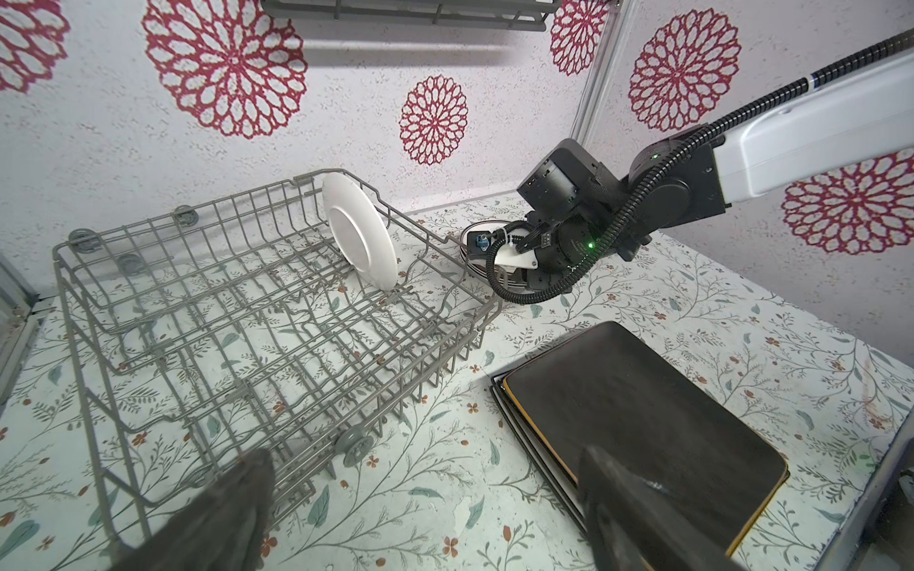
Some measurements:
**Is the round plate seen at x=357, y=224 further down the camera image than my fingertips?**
no

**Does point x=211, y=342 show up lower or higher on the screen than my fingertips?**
higher

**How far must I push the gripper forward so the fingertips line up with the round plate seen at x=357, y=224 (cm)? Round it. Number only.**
35

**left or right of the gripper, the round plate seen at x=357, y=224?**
left

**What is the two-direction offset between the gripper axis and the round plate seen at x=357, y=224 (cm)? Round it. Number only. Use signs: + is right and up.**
-9, -4

